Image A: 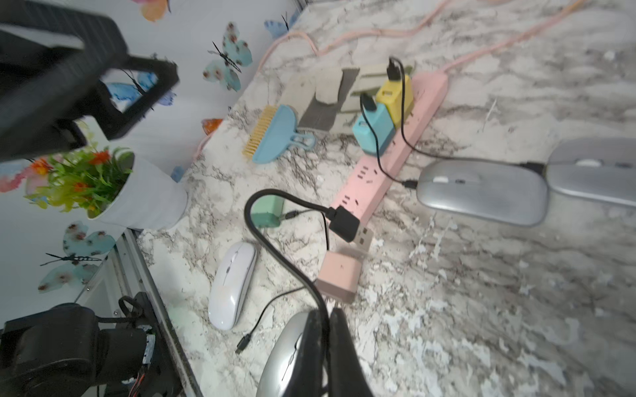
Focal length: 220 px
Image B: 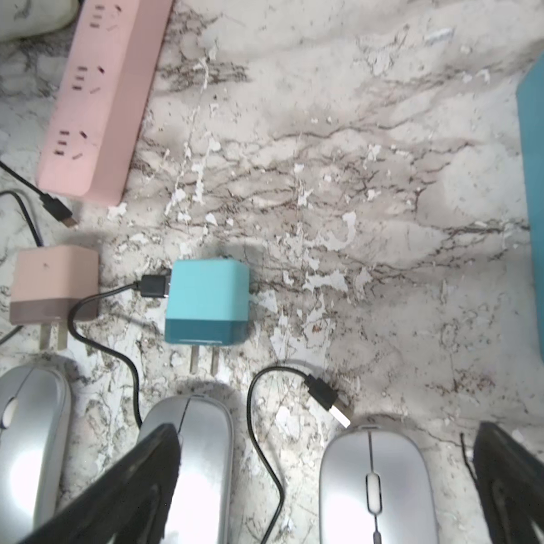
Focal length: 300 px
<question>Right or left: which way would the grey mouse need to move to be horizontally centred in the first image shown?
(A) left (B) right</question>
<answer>A</answer>
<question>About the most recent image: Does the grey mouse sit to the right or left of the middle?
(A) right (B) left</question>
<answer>B</answer>
